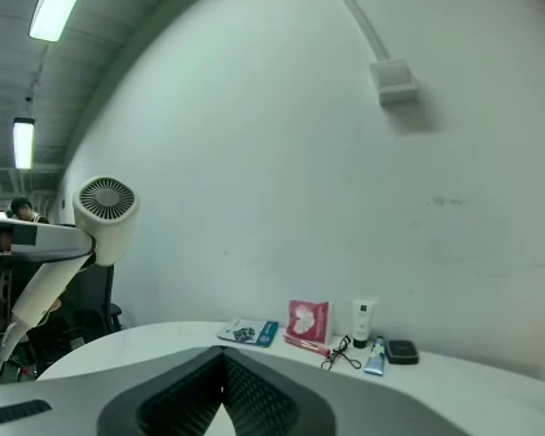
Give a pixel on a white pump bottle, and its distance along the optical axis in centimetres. I don't see a white pump bottle.
